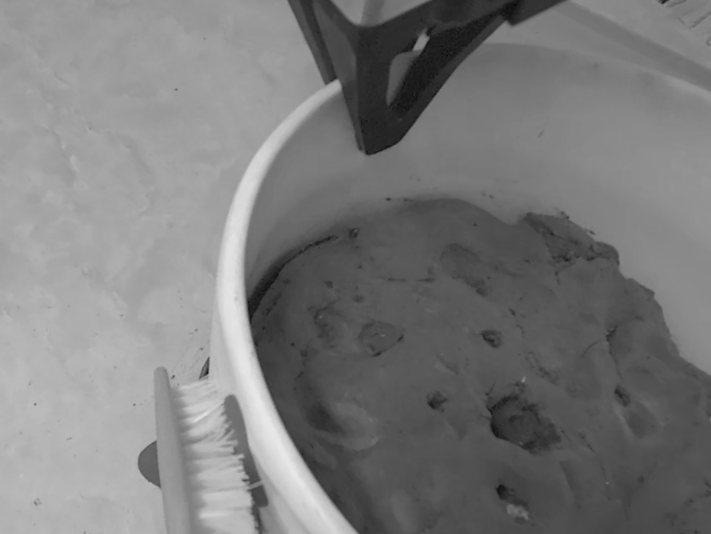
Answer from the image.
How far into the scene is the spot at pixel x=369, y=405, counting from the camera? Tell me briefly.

0.193 meters or so.

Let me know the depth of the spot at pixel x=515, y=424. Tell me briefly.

0.211 meters.

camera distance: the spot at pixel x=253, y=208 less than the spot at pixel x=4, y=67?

yep

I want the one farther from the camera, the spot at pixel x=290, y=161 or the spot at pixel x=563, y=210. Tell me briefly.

The spot at pixel x=563, y=210, by depth.

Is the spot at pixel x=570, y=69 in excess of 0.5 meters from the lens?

nope

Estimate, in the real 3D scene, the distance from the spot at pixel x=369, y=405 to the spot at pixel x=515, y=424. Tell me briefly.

Best guess: 0.051 meters.

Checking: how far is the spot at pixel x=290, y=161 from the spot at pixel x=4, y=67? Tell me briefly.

Around 0.346 meters, point to point.

